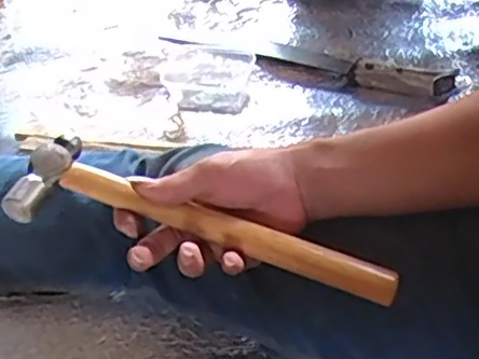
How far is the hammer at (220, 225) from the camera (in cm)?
45.7
